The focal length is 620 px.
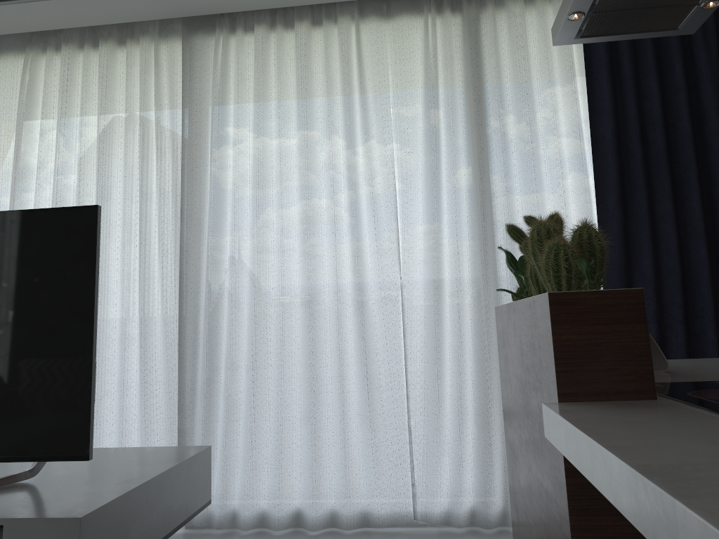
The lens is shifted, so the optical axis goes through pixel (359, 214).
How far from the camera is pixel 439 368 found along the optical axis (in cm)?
285

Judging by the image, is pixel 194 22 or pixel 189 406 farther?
pixel 194 22

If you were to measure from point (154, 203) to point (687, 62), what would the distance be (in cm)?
275

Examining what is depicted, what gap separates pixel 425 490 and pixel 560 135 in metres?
1.78

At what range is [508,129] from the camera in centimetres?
308

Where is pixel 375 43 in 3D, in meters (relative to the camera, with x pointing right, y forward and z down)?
(0.08, 3.19, -0.88)

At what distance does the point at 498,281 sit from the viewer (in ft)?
9.66

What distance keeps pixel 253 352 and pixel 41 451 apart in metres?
1.33

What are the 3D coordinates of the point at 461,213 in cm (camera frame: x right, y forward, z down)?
(50, 302, -1)

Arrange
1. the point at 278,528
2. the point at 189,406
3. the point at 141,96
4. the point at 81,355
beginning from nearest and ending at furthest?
the point at 81,355, the point at 278,528, the point at 189,406, the point at 141,96

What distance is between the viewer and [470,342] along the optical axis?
2927mm

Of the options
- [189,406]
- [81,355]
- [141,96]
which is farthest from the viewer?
[141,96]

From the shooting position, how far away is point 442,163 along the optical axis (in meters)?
3.09

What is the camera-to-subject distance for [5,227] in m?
1.81

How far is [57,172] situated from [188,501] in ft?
6.47

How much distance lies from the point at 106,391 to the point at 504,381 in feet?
6.74

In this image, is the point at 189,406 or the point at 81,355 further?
the point at 189,406

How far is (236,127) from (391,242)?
1.00 meters

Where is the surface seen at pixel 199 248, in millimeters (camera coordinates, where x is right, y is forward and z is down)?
(-815, 3150, 172)

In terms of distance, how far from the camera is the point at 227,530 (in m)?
2.91

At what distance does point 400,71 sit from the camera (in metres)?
3.16

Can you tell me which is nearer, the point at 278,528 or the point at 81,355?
the point at 81,355

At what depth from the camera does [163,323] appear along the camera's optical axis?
3.11 m
